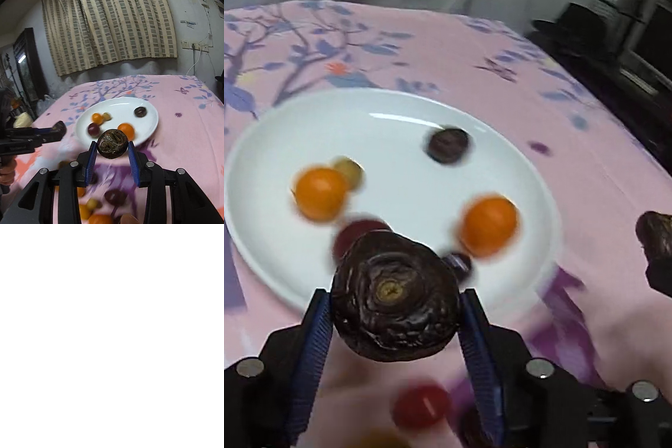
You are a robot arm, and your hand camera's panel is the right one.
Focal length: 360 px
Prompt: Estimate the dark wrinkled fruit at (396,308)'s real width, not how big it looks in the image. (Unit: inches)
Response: 1.6 inches

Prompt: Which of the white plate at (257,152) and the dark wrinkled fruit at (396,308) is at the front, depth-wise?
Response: The dark wrinkled fruit

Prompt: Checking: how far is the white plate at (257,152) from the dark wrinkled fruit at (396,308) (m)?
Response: 0.208 meters

